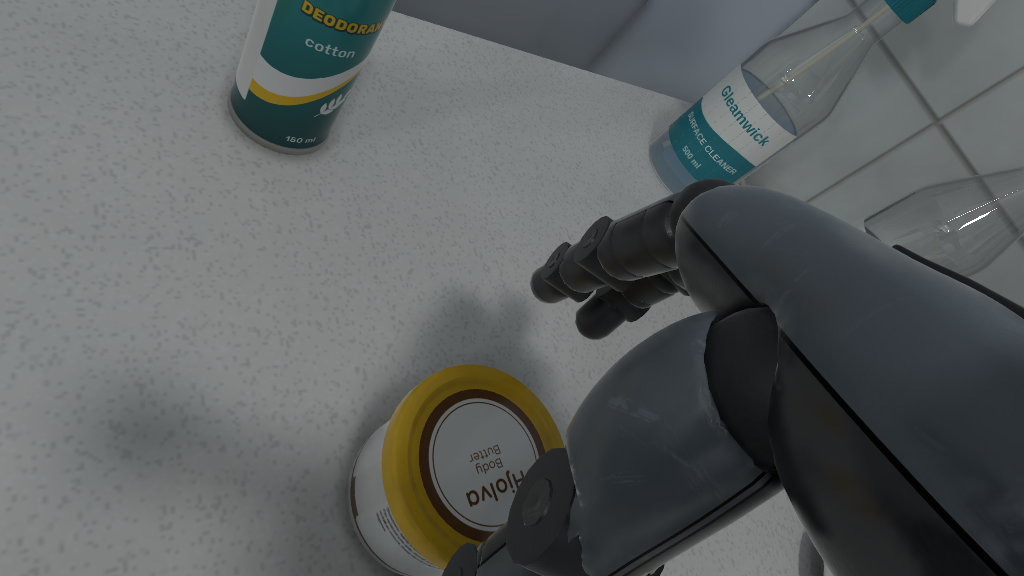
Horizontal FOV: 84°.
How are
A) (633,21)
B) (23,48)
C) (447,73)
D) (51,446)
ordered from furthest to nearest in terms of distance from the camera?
(633,21) → (447,73) → (23,48) → (51,446)

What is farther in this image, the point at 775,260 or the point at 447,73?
the point at 447,73

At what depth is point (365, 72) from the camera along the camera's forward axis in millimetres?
327

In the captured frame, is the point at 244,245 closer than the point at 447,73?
Yes

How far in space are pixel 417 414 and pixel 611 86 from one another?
1.297 ft

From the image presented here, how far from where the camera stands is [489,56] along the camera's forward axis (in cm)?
40.8

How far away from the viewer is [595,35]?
0.665 m

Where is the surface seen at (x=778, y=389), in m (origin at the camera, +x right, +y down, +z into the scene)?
(0.035, 0.013, 0.074)

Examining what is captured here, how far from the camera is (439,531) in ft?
0.563

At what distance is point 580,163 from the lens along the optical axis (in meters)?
0.409

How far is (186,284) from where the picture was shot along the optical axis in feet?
0.707

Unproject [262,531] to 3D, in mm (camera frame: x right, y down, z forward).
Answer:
(-84, 82, 192)

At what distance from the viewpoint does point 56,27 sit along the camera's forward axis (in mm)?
235

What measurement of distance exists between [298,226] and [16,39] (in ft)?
0.409

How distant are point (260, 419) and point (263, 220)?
8.8 centimetres

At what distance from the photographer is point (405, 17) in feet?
1.225

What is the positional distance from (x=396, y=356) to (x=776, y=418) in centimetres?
19.8

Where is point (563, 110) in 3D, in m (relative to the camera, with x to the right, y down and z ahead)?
(0.039, -0.134, 0.431)

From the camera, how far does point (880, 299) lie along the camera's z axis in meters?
0.070

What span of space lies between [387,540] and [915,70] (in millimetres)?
500

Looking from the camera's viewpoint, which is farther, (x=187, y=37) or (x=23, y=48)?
(x=187, y=37)

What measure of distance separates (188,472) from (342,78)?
6.38 inches

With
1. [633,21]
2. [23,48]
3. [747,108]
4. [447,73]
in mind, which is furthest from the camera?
[633,21]
